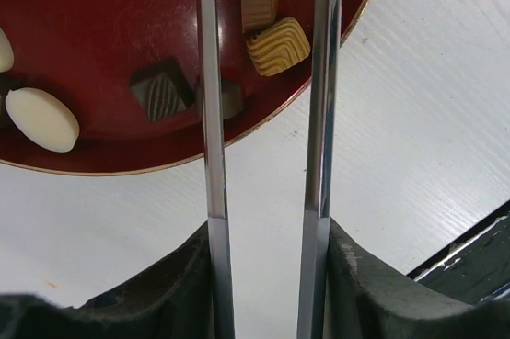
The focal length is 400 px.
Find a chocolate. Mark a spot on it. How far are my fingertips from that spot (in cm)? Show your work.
Where the fingertips would meet: at (270, 218), depth ~ 14.9 cm
Chocolate: at (277, 45), depth ~ 18.1 cm
Ahead = object depth - fingertip depth = 18.1 - 14.9 = 3.2 cm
Right of the fingertips ~ 0.3 cm
Down from the fingertips ~ -7.5 cm
Straight-line distance = sqrt(ahead**2 + right**2 + down**2) = sqrt(3.2**2 + 0.3**2 + (-7.5)**2) = 8.2 cm
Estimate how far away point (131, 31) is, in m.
0.202
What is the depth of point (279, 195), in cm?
26.0
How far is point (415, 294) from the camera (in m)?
0.075
